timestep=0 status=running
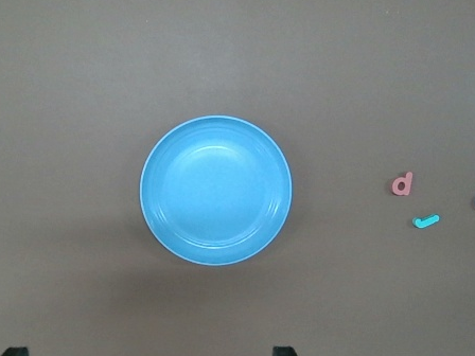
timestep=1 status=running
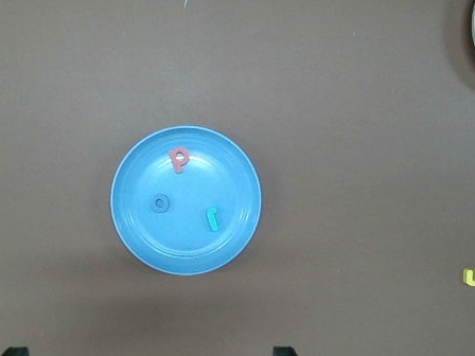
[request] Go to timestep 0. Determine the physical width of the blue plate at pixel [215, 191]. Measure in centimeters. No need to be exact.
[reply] 20 cm.
